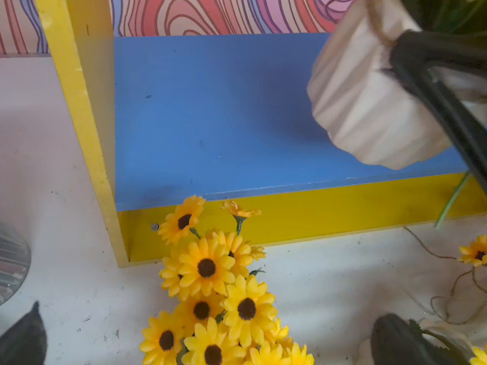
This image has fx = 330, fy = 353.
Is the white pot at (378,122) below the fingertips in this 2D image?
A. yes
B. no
B
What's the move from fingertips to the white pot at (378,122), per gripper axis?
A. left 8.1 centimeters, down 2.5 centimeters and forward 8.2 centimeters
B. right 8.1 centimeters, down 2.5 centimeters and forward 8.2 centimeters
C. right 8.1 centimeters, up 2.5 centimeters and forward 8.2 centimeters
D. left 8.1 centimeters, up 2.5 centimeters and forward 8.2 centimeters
C
